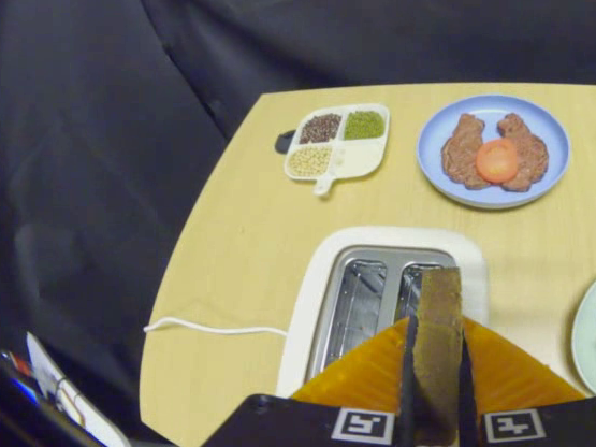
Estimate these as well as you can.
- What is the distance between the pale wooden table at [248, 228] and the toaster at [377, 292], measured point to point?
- It comes to 11.9 in.
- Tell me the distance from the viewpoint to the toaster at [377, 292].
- Estimated at 8.9 in.
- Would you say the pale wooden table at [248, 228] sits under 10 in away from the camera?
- No.
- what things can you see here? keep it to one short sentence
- a toaster with a white cord, a blue plate of meat with a round orange-red slice, a divided tray of beans or grains, part of a pale green dish, and a gripper holding a brown slice.
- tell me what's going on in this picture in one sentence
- a gripper with orange fingers is holding a brown slice that looks like bread over a white toaster on a wooden table, with food on a plate and in a divided tray nearby.
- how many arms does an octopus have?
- eight arms
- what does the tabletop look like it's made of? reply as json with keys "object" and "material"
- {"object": "tabletop", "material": "wood"}
